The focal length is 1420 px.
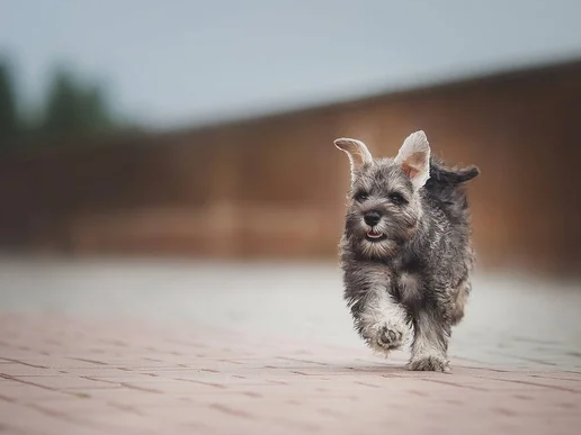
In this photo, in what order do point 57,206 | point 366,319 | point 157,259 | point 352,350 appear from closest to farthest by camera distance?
point 366,319
point 352,350
point 157,259
point 57,206

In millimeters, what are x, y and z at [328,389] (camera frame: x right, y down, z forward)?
(147, 673, 5561)

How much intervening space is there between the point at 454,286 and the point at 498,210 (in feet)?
47.8

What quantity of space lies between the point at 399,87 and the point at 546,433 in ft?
65.3

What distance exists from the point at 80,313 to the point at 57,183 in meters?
27.0

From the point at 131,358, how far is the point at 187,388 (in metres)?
1.74

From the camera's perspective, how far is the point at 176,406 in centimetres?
492

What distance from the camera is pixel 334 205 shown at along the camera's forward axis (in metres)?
25.8

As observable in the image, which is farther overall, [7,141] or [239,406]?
[7,141]

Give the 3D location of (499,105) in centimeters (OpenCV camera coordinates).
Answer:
(315, -170, 2142)

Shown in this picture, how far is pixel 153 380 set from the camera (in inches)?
232

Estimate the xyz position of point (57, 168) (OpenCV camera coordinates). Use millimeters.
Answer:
(-6236, -1329, 38258)

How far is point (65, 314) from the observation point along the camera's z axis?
11521mm

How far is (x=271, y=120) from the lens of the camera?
2830cm

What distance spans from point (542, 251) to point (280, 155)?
8819 mm

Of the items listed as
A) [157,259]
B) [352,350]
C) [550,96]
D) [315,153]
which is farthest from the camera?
[157,259]

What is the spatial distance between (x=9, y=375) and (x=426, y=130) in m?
17.3

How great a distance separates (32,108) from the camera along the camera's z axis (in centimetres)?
6147

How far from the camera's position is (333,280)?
19.7 metres

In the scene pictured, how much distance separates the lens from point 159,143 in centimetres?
3316

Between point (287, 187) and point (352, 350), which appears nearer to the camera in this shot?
point (352, 350)

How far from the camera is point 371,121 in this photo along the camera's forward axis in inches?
968

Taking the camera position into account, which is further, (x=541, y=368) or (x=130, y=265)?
(x=130, y=265)
